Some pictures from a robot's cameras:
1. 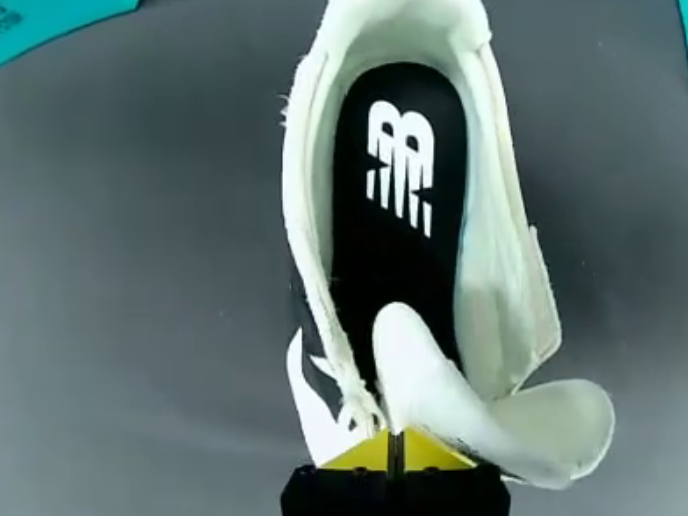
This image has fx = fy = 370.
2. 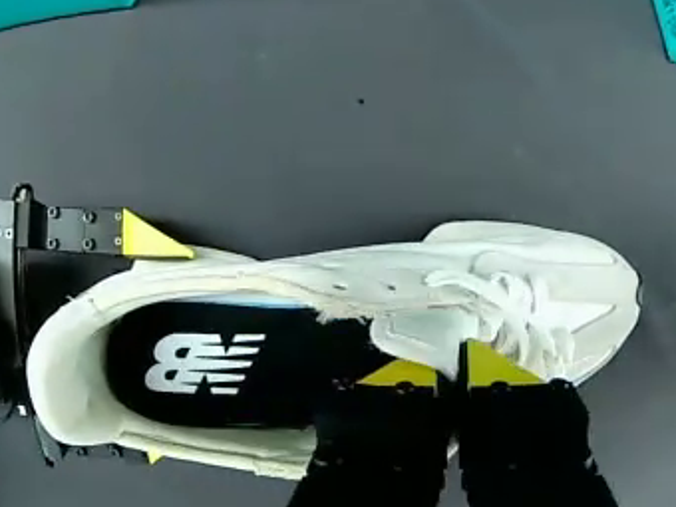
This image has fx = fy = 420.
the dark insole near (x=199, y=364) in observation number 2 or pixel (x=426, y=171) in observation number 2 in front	the dark insole near (x=199, y=364) in observation number 2
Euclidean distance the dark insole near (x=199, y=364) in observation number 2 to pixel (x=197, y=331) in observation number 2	16 mm
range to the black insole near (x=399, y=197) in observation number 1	157 mm
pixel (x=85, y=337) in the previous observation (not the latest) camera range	216 mm
